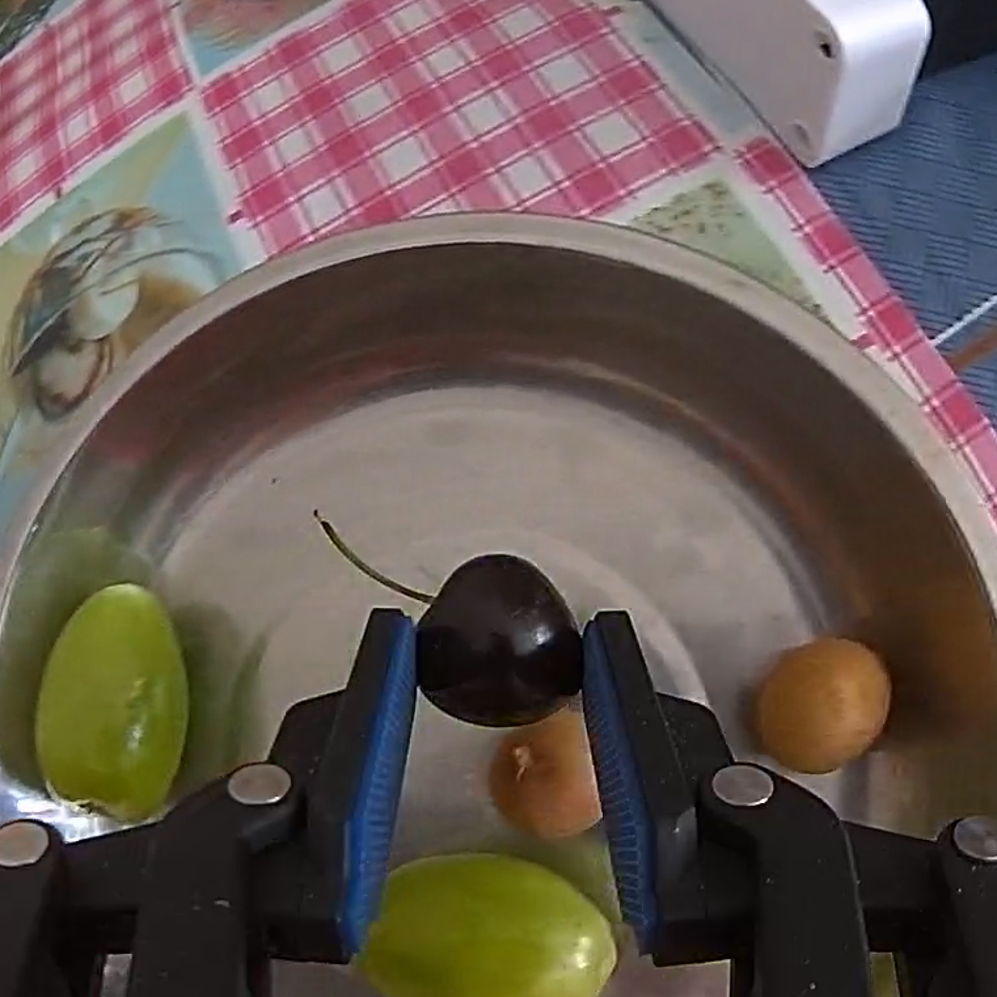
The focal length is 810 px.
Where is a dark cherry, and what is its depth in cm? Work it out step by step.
Pixel: (499, 646)
Opposite edges: (499, 554), (499, 726)
Apparent size = 726 - 554 = 172 px
Real size ≈ 2.8 cm
Distance = focal length × real size / apparent size = 810 × 2.8 / 172 = 13.2 cm
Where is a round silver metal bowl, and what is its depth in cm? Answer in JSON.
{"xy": [601, 404], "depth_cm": 17.9}
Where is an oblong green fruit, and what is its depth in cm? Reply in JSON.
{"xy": [485, 942], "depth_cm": 12.2}
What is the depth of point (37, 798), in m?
0.165
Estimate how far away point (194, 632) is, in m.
0.191
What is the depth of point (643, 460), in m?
0.175
